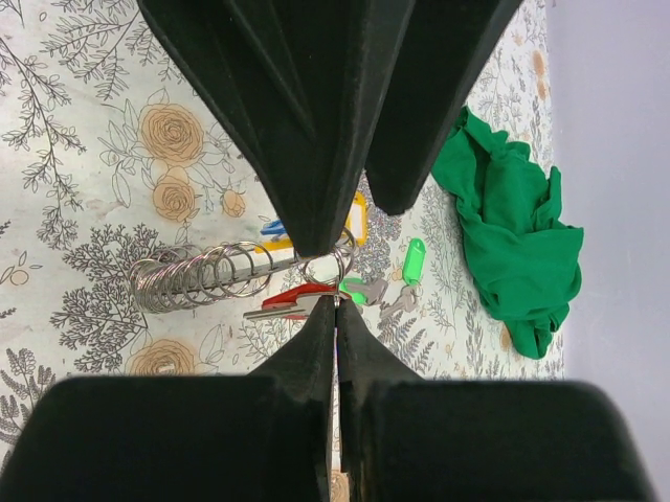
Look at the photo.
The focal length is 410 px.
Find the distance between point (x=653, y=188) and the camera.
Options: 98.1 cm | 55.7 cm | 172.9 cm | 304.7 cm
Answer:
55.7 cm
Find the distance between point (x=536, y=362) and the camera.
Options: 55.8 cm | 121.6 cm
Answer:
55.8 cm
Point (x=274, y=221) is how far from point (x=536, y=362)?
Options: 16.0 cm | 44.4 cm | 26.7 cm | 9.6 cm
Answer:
44.4 cm
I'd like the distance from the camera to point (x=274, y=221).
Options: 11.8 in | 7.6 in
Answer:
11.8 in
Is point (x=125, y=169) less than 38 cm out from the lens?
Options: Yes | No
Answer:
Yes
